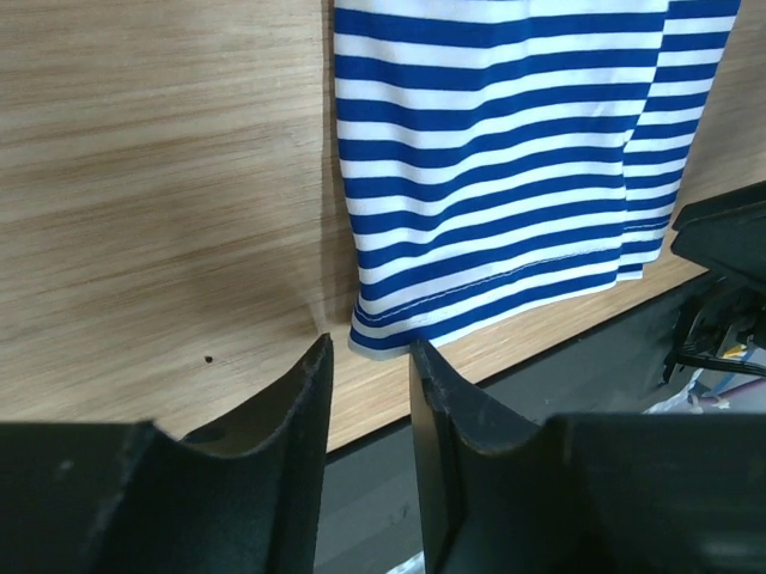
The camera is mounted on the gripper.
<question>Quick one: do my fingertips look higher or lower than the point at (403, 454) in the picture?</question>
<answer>Higher.</answer>
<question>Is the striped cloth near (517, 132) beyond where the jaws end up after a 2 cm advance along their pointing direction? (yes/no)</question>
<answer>Yes.</answer>
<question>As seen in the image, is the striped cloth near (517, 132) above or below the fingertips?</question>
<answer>Above.</answer>
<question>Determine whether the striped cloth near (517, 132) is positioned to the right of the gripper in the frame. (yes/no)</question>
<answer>Yes.</answer>
